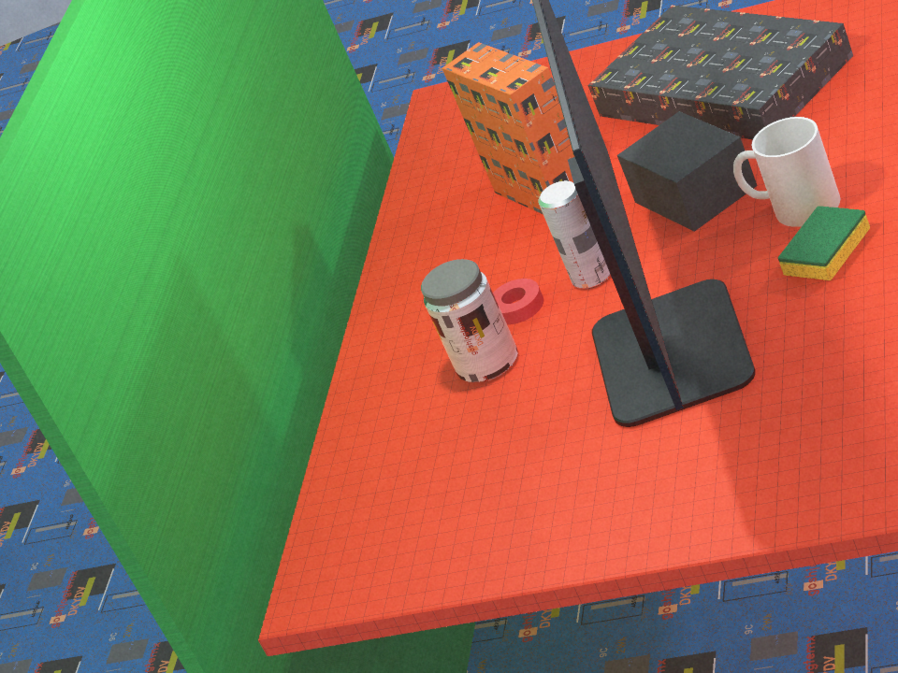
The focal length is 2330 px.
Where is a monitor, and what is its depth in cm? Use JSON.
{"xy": [681, 312], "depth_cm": 276.7}
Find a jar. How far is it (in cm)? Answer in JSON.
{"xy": [469, 321], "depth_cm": 276.0}
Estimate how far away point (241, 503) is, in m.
2.804
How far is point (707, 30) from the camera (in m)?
3.181
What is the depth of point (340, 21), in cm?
526.7
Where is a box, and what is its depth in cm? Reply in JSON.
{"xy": [686, 170], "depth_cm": 287.8}
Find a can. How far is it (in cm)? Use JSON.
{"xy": [573, 236], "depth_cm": 284.2}
